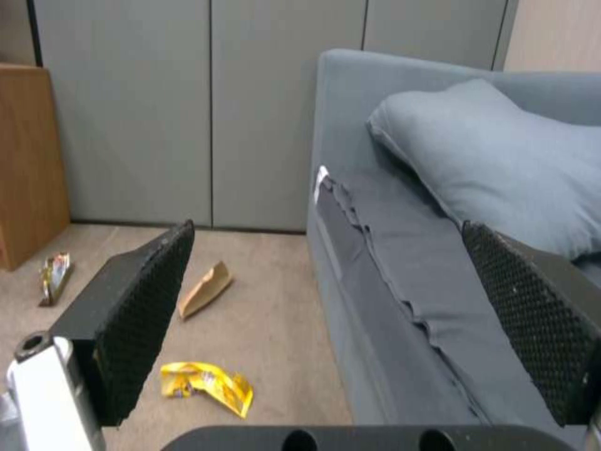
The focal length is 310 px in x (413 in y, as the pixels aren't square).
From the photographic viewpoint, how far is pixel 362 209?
0.656 meters

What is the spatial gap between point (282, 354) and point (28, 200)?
0.882 metres

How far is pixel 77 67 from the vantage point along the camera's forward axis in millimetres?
1035

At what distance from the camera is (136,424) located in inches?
22.58

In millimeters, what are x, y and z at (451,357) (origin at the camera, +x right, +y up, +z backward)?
(149, -98, -302)

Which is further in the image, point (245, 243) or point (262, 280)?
point (245, 243)

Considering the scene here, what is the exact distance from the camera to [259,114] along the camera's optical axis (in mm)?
1181

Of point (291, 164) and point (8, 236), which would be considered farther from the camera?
point (291, 164)

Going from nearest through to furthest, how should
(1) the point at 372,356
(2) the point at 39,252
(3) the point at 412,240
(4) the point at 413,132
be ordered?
(1) the point at 372,356
(3) the point at 412,240
(4) the point at 413,132
(2) the point at 39,252

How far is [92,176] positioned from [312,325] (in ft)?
3.103

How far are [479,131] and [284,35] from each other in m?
0.730

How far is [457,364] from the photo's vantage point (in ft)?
0.970

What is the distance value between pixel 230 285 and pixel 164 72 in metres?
0.625

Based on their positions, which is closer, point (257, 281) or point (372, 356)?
point (372, 356)

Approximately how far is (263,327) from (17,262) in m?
0.771

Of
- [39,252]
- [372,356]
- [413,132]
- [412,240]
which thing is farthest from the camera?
[39,252]

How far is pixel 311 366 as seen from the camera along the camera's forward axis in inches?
28.75

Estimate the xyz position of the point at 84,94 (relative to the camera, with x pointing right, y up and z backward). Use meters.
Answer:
(-0.769, 0.346, -1.065)

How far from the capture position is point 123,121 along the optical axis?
1.113m

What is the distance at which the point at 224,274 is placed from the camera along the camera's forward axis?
95.9 centimetres

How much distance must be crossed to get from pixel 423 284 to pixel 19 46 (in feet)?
4.362

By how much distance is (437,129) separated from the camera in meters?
0.730

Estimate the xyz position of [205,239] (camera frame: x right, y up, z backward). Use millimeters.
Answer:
(-385, -42, -1215)
